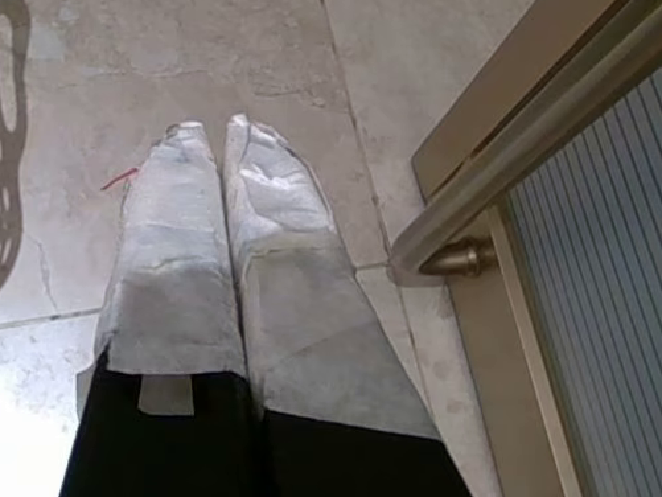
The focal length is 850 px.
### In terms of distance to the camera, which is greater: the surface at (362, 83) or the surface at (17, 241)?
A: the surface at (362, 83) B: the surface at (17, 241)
A

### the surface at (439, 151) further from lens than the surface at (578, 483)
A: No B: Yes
B

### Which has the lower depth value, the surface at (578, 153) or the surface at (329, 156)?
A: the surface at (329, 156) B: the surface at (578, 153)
B

